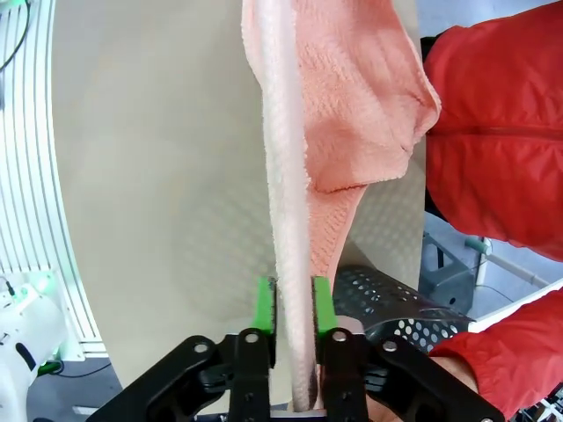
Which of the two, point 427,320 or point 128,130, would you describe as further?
point 128,130

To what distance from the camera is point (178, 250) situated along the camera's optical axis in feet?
1.52

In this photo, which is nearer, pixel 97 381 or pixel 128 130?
pixel 128 130

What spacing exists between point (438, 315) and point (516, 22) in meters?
0.42

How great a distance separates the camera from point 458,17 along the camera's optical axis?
4.358ft

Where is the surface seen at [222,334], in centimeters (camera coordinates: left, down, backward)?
(10.5, 20.4, -51.7)

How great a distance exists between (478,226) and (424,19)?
1372mm

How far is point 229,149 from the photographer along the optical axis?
443 millimetres

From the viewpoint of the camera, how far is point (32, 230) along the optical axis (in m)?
0.53

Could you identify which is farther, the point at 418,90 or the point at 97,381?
the point at 97,381

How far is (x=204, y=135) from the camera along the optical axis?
43.1cm

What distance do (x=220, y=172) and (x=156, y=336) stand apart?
0.991ft

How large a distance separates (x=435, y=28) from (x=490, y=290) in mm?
1606

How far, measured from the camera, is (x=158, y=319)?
487 millimetres

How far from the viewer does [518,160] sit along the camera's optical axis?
322 mm

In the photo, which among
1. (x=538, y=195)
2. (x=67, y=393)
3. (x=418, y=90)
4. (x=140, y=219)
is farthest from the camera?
(x=67, y=393)

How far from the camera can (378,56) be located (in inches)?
14.79

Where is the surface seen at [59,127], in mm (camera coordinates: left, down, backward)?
(334, -132, -379)

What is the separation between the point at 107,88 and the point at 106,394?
6.563 ft

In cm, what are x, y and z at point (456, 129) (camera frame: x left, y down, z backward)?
(-27.2, -13.6, -43.5)

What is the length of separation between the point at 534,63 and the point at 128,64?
1.785ft

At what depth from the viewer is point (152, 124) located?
0.41 m

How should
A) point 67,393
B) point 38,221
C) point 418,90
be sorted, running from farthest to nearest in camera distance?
point 67,393 > point 38,221 > point 418,90
